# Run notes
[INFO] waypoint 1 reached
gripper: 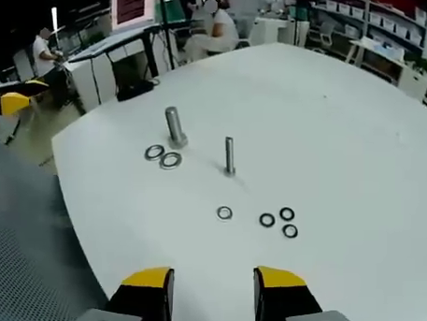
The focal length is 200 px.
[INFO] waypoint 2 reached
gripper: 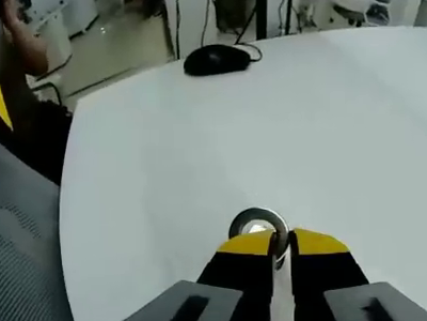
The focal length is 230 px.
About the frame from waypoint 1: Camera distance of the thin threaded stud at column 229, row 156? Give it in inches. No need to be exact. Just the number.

10

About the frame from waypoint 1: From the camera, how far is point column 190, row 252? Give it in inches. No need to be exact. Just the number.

8

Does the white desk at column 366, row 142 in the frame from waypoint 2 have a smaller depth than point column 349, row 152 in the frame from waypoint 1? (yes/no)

Yes.

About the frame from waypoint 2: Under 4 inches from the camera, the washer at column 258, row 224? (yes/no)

No.

